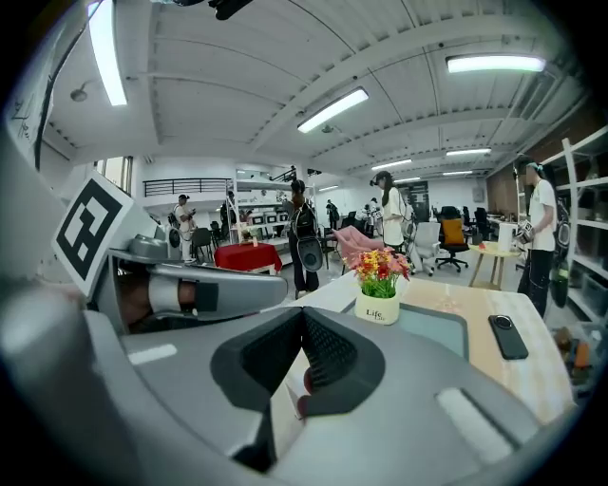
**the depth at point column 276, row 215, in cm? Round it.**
310

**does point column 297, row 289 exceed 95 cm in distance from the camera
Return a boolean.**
True

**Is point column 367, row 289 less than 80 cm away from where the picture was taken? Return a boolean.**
True

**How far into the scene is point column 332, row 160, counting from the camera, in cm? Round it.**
434

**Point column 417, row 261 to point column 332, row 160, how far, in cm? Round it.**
387

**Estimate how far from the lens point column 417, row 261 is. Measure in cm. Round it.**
197

